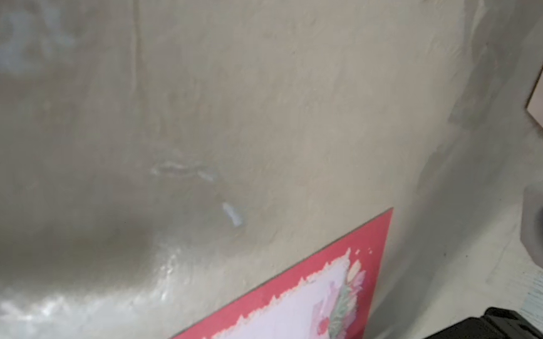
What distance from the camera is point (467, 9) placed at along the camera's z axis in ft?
0.533

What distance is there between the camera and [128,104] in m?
0.073

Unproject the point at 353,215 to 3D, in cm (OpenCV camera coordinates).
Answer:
(2.7, 1.6, 14.8)

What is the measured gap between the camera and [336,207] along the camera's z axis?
13.7 cm

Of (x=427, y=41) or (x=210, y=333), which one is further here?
(x=427, y=41)

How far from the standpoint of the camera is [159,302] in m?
0.091

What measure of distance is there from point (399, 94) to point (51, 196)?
0.113 metres

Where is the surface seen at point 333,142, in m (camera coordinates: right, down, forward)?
(0.017, -0.007, 0.125)

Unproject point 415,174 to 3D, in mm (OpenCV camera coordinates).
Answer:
(57, 3, 177)

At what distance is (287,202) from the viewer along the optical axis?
11.7 cm

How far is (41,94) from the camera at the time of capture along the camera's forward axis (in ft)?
0.201

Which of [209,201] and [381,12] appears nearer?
[209,201]

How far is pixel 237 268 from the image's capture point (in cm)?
10.8

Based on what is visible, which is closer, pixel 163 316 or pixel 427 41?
pixel 163 316

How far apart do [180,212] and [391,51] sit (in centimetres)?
8.1

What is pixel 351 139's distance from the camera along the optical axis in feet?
0.432

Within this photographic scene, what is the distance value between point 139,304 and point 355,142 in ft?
0.260

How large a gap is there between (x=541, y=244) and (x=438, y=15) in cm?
9.3

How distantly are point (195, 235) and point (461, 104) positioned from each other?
139 millimetres

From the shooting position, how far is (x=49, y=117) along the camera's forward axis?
0.063 m

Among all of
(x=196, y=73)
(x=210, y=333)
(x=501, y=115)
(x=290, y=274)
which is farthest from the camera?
(x=501, y=115)

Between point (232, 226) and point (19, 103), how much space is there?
5.5cm

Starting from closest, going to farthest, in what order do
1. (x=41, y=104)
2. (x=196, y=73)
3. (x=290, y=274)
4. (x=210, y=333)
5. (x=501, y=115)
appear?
1. (x=41, y=104)
2. (x=196, y=73)
3. (x=210, y=333)
4. (x=290, y=274)
5. (x=501, y=115)
